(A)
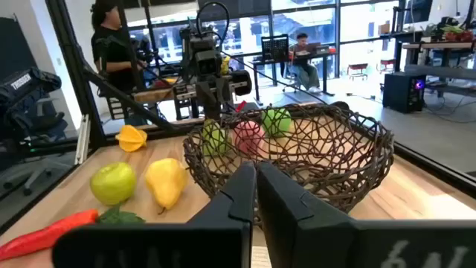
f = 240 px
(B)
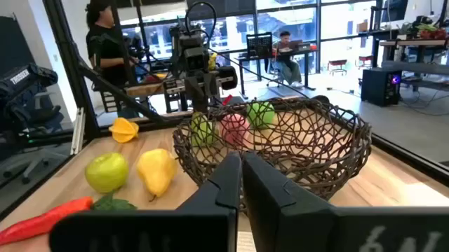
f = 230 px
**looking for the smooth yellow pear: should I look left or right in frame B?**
left

